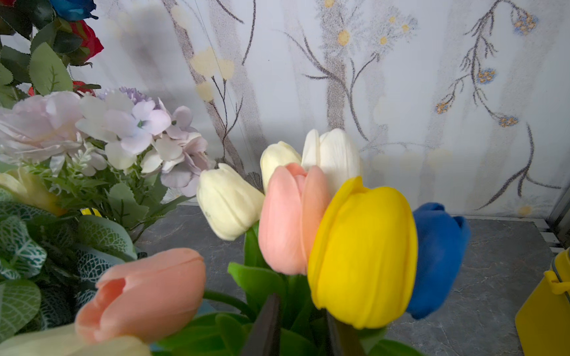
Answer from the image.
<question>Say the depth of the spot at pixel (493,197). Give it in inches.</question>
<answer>16 in</answer>
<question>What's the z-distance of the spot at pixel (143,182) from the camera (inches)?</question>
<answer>8 in</answer>
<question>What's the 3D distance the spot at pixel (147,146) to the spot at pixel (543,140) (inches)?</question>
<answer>22 in</answer>
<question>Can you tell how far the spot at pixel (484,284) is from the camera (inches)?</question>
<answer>13 in</answer>
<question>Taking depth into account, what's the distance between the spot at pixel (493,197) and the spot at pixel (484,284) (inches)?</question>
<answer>7 in</answer>
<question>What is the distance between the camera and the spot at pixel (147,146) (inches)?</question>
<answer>7 in</answer>
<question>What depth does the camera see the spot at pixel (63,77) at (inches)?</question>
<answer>11 in</answer>
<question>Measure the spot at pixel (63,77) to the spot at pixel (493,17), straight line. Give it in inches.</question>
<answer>22 in</answer>
